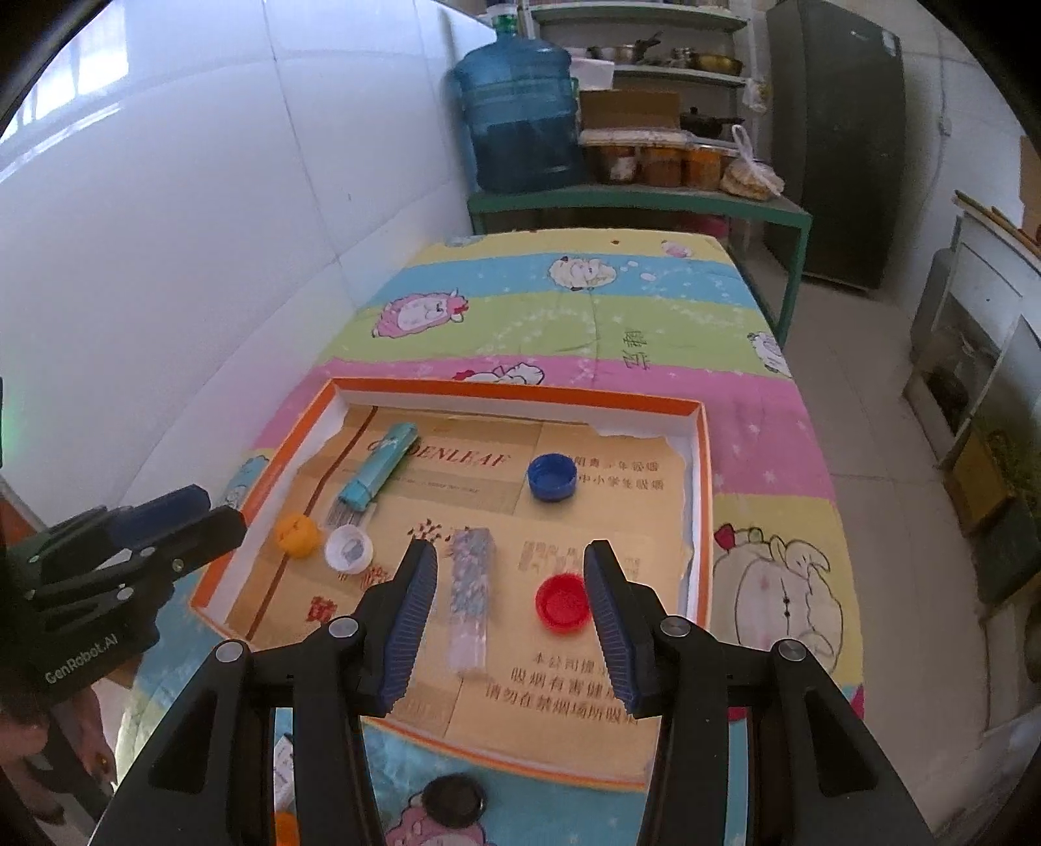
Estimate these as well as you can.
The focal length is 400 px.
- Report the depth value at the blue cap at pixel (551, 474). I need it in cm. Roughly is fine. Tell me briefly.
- It's roughly 25 centimeters from the lens.
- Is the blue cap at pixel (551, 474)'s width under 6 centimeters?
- yes
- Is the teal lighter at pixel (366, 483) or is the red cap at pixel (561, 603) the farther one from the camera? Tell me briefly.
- Looks like the teal lighter.
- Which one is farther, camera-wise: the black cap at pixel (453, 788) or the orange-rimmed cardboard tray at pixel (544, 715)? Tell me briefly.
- The orange-rimmed cardboard tray is further away.
